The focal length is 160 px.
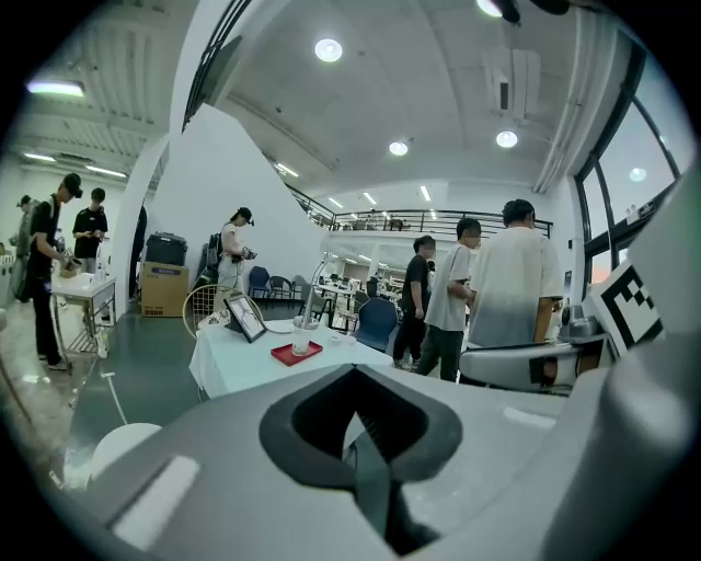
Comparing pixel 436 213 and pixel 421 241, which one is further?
pixel 436 213

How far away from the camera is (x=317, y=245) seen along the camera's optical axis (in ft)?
13.867

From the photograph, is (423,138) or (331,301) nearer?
(331,301)

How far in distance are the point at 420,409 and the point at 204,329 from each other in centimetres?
80.5

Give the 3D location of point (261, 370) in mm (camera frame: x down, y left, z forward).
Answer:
(267, 276, 429)

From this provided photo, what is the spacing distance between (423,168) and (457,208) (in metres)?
1.510

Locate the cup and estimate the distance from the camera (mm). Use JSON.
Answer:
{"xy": [301, 339], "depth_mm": 566}

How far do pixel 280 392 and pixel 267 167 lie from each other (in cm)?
400.2

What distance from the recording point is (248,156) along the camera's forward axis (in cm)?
239.1

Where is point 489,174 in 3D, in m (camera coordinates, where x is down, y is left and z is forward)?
(-2.816, -3.550, 3.110)

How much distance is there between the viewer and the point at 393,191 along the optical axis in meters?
4.915

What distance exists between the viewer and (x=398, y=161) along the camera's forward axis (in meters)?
4.201

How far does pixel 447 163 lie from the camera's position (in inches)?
140.66

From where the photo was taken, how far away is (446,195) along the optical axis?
414.6 centimetres

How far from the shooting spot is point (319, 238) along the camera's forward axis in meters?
4.249

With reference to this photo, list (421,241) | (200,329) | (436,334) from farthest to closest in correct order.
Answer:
(421,241) > (436,334) > (200,329)

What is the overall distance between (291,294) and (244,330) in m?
3.222

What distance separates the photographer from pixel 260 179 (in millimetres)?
2706
